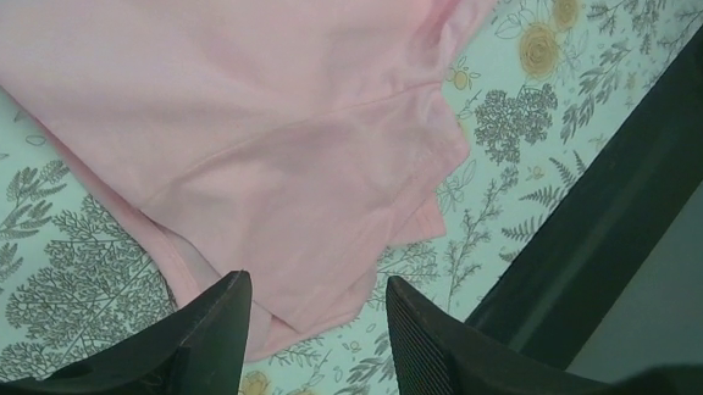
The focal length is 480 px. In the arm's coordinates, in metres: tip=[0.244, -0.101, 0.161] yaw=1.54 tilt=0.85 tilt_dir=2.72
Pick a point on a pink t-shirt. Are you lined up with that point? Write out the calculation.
Pink t-shirt: at (243, 99)
Where the gripper would land if it went straight down: (226, 235)
Error right in the image ≈ 0.005 m
Error up in the image ≈ 0.070 m
Image right, in the arm's axes = (cos(yaw), sin(yaw)) = (cos(1.54), sin(1.54)) = (0.031, 1.000)
Image up, in the arm's axes = (-sin(yaw), cos(yaw)) = (-1.000, 0.031)
Move = error right · image right + error up · image up = 0.005 · (0.031, 1.000) + 0.070 · (-1.000, 0.031) = (-0.070, 0.007) m
Target = tip + move = (0.244, -0.101) + (-0.070, 0.007) = (0.174, -0.094) m
Distance to move = √((-0.070)² + 0.007²) = 0.070 m
Lined up (within 0.02 m)? 0.070 ≥ 0.02, so no
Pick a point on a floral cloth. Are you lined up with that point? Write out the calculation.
Floral cloth: at (44, 283)
Where the gripper would land if it went straight down: (226, 235)
Error right in the image ≈ -0.092 m
Error up in the image ≈ -0.025 m
Image right, in the arm's axes = (cos(yaw), sin(yaw)) = (cos(1.54), sin(1.54)) = (0.031, 1.000)
Image up, in the arm's axes = (-sin(yaw), cos(yaw)) = (-1.000, 0.031)
Move = error right · image right + error up · image up = -0.092 · (0.031, 1.000) + (-0.025) · (-1.000, 0.031) = (0.022, -0.093) m
Target = tip + move = (0.244, -0.101) + (0.022, -0.093) = (0.266, -0.194) m
Distance to move = √(0.022² + (-0.093)²) = 0.096 m
Lined up (within 0.02 m)? 0.096 ≥ 0.02, so no
